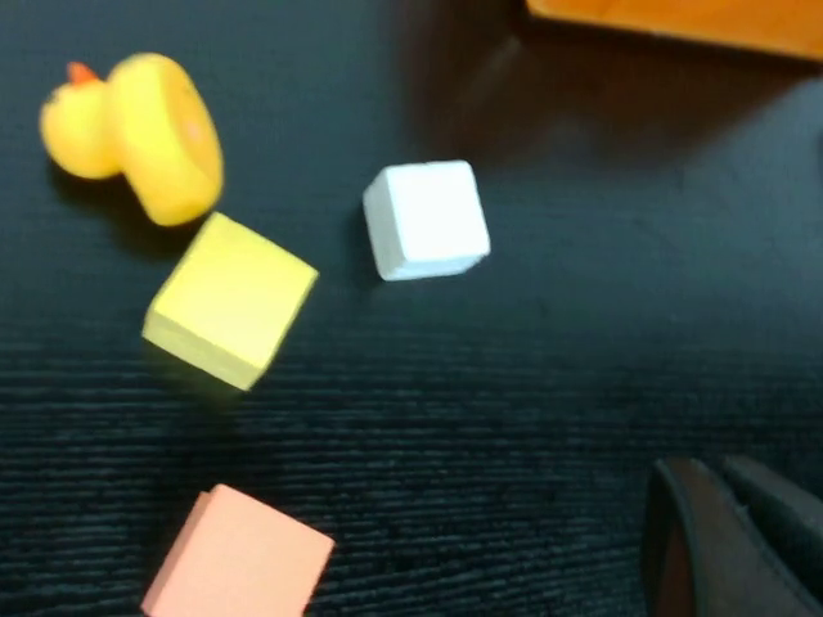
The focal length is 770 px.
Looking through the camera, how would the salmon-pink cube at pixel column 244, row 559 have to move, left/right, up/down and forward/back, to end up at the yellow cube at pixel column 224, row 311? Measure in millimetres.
left: 10 mm, up: 66 mm, forward: 19 mm

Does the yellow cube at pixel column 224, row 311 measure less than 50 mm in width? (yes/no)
yes

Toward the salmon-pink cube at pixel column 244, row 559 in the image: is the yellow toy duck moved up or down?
down

